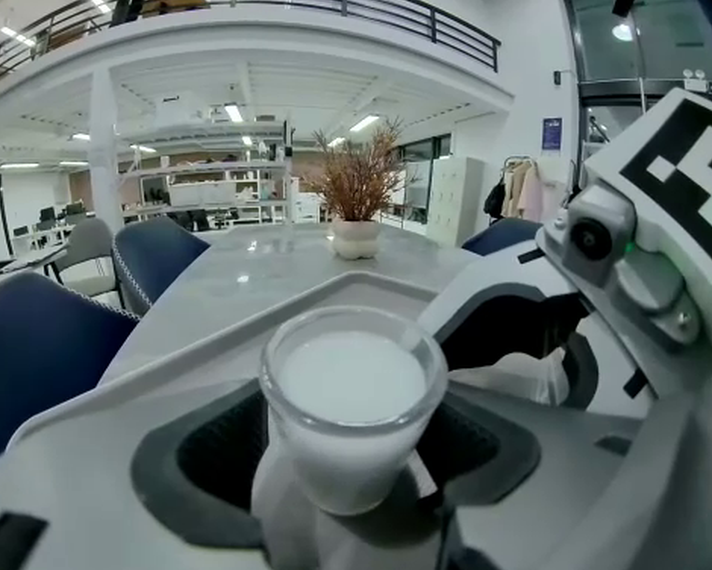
Input: For this image, is the camera closer to the point at (523, 94) or not, when compared with the dried plant? Not visible? Then just say missing.
Output: nope
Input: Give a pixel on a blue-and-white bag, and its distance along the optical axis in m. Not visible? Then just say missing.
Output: missing
